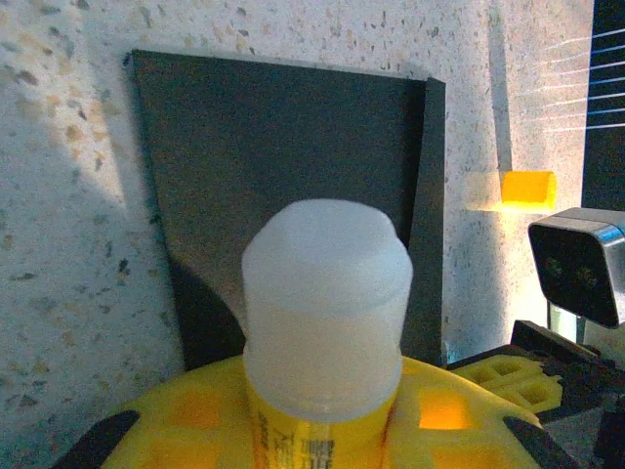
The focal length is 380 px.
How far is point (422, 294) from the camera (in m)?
0.156
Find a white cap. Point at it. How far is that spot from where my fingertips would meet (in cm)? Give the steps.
Where the fingertips would meet: at (317, 373), depth ≈ 9.3 cm
White cap: at (328, 268), depth ≈ 4.6 cm
Ahead = object depth - fingertip depth = 4.6 - 9.3 = -4.7 cm
Right of the fingertips ≈ 0.1 cm
Down from the fingertips ≈ -3.0 cm
Straight-line distance = √(ahead² + right² + down²) = √((-4.7)² + 0.1² + (-3.0)²) = 5.6 cm
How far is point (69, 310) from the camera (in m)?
0.065
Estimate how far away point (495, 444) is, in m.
0.057
